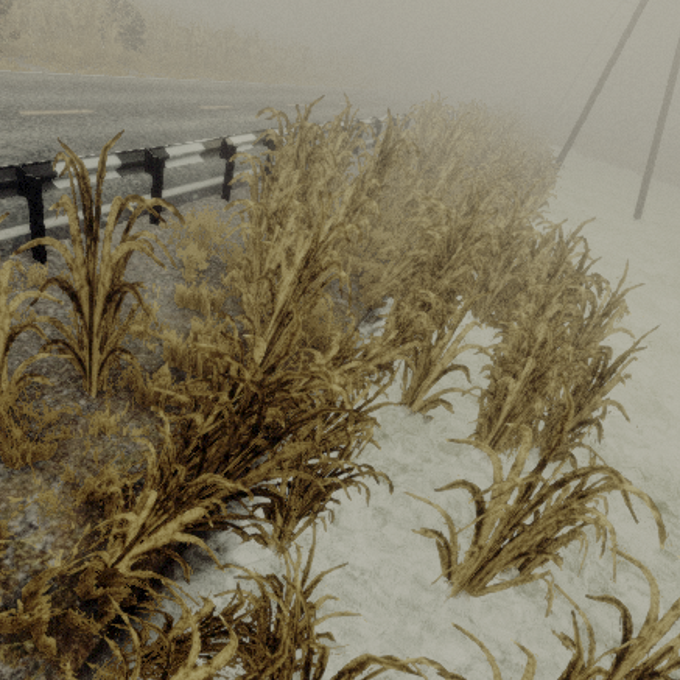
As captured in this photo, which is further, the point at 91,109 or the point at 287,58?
the point at 287,58

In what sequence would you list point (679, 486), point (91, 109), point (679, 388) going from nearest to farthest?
point (679, 486) < point (679, 388) < point (91, 109)

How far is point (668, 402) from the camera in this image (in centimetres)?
826

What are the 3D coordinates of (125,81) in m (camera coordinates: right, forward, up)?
(-6.36, 14.99, 7.52)

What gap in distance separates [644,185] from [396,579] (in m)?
22.3

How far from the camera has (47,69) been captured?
14.7 meters

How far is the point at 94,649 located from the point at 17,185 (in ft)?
15.0

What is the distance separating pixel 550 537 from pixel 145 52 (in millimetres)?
25412

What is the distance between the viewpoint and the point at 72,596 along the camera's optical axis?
2634 millimetres

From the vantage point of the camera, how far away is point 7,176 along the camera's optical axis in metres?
4.94

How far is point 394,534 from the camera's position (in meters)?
4.22

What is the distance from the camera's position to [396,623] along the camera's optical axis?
11.5 ft

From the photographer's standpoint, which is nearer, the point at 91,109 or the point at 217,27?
the point at 91,109

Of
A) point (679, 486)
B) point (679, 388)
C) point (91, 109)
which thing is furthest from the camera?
point (91, 109)

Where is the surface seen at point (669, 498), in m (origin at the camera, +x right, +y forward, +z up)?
(3.85, 5.93, -1.89)

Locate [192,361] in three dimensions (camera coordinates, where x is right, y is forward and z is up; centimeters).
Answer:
(-135, 445, -21)

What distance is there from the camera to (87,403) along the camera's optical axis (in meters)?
3.82

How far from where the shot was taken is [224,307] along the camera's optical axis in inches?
226

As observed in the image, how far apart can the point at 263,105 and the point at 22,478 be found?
56.0ft

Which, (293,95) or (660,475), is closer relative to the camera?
(660,475)

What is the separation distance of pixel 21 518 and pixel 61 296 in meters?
2.79
